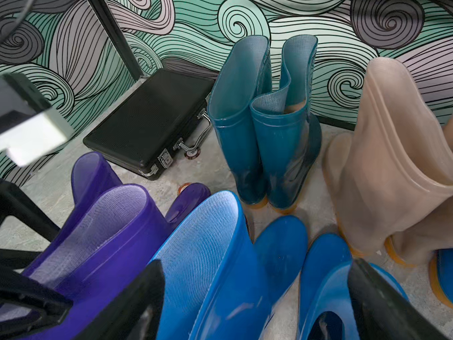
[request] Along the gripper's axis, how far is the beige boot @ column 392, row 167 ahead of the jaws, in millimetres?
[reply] 119 millimetres
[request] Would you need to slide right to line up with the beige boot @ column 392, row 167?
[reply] yes
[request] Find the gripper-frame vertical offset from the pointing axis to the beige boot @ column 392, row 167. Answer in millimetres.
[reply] 25 millimetres down
